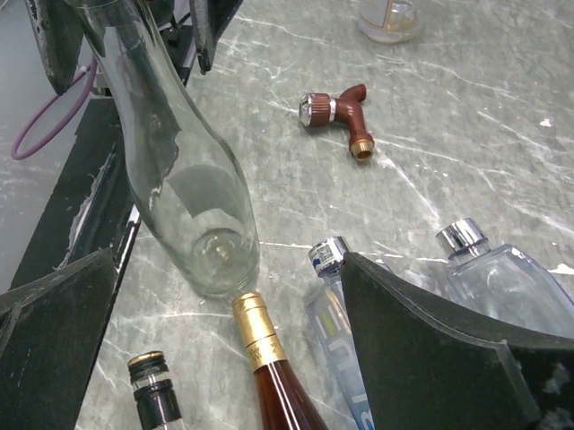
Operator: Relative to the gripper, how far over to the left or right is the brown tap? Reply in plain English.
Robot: Just about 12.1 cm right.
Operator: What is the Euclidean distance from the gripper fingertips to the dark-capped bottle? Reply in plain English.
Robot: Estimated at 17.9 cm.
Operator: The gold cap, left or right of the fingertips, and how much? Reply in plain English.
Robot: Looks like 2.6 cm right.
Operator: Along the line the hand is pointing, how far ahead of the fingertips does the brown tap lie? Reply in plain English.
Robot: About 29.5 cm, forward only.
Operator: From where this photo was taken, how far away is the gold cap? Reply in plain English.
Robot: Roughly 30.4 cm.
